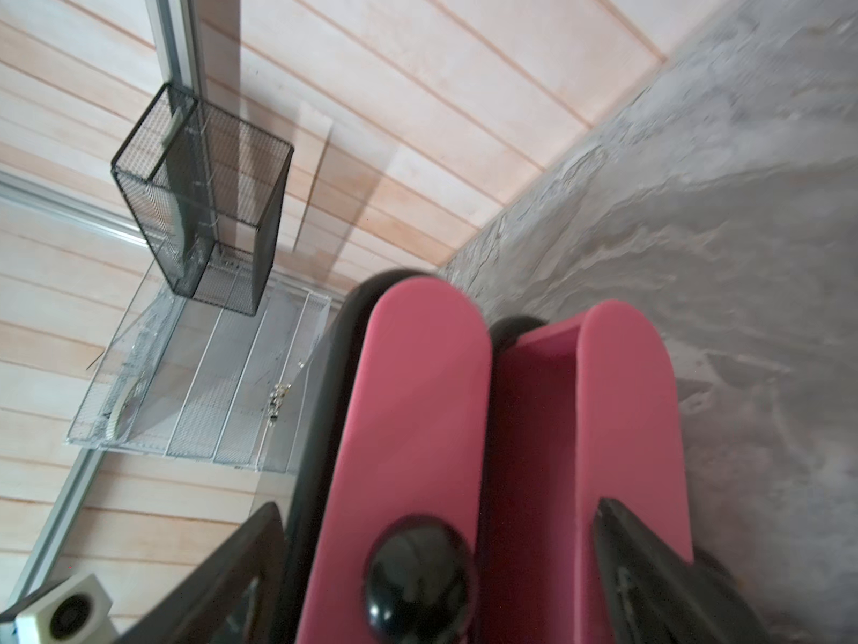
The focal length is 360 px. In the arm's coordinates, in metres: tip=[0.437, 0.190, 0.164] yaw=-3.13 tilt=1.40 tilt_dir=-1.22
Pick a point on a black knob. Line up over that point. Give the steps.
Black knob: at (419, 568)
Spot straight below the gripper: (449, 523)
Offset right in the image ≈ -0.004 m
Offset up in the image ≈ -0.010 m
Image right, in the arm's axes = (cos(yaw), sin(yaw)) = (cos(-3.13), sin(-3.13)) = (-1.000, -0.012)
Image up, in the arm's axes = (-sin(yaw), cos(yaw)) = (0.012, -1.000)
Move = offset right · image right + offset up · image up = -0.004 · (-1.000, -0.012) + (-0.010) · (0.012, -1.000) = (0.004, 0.010) m
Target = tip + move = (0.437, 0.190) + (0.004, 0.010) = (0.441, 0.200) m
Distance to move = √(0.004² + 0.010²) = 0.011 m
Lined up already (within 0.02 m)? 0.011 < 0.02, so yes
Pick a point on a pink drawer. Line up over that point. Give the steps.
Pink drawer: at (412, 418)
Spot straight below the gripper: (449, 523)
Offset right in the image ≈ -0.011 m
Offset up in the image ≈ 0.030 m
Image right, in the arm's axes = (cos(yaw), sin(yaw)) = (cos(-3.13), sin(-3.13)) = (-1.000, -0.012)
Image up, in the arm's axes = (-sin(yaw), cos(yaw)) = (0.012, -1.000)
Move = offset right · image right + offset up · image up = -0.011 · (-1.000, -0.012) + 0.030 · (0.012, -1.000) = (0.011, -0.030) m
Target = tip + move = (0.437, 0.190) + (0.011, -0.030) = (0.448, 0.160) m
Distance to move = √(0.011² + (-0.030)²) = 0.032 m
Lined up already (within 0.02 m)? 0.032 ≥ 0.02, so no
